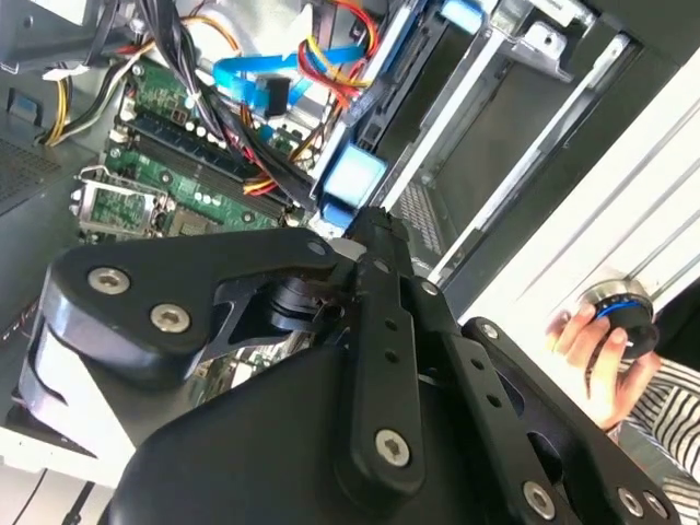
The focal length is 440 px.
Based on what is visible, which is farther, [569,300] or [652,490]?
[569,300]

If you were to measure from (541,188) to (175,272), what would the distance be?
17.0 centimetres

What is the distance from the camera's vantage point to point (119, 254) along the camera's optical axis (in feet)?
0.252

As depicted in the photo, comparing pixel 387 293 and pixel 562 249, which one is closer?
pixel 387 293

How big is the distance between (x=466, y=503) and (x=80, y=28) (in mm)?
289

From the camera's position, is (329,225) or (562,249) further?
(562,249)

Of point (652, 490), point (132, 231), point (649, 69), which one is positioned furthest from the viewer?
point (132, 231)

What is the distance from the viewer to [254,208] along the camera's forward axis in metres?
0.371

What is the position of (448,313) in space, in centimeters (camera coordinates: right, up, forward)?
(2.8, -1.5, 11.9)

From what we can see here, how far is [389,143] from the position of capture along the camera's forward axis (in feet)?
0.688

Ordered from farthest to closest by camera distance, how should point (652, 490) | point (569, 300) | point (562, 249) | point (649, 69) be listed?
point (569, 300)
point (562, 249)
point (649, 69)
point (652, 490)

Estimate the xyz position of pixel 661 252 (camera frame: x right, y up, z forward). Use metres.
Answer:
(0.301, 0.008, 0.412)

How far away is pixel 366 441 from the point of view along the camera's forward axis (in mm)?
62

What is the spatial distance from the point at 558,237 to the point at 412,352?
1.223 ft

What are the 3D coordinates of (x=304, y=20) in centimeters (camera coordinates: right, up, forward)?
(-1.9, 10.6, 19.0)

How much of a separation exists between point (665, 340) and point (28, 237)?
2.615 feet

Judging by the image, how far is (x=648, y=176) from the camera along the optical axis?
374 mm

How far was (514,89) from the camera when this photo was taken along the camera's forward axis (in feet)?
0.934

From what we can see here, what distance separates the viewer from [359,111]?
170mm

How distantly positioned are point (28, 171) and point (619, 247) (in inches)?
19.79

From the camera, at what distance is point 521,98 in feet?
0.871

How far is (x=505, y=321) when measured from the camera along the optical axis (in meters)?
0.458

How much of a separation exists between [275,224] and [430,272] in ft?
0.603
